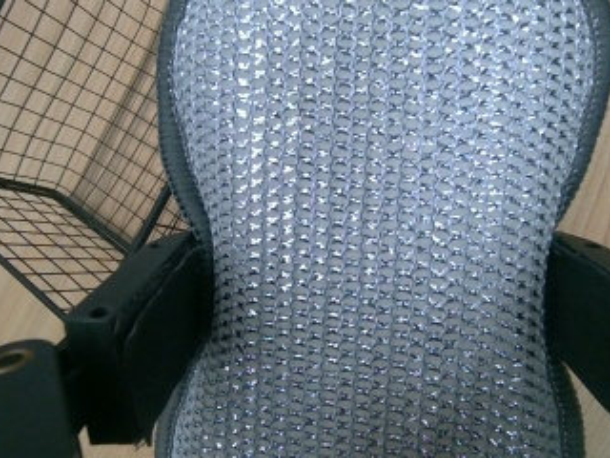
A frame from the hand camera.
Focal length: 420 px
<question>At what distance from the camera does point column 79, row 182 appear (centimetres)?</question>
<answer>It's about 28.4 cm away.</answer>
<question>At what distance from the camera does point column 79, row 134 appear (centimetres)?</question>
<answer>It's about 28.9 cm away.</answer>
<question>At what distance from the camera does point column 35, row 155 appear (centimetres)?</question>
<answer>It's about 30.4 cm away.</answer>
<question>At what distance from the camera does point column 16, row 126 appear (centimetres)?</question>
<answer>It's about 31.6 cm away.</answer>
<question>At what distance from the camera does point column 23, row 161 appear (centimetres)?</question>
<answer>It's about 30.7 cm away.</answer>
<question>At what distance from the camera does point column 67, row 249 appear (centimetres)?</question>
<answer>It's about 28.0 cm away.</answer>
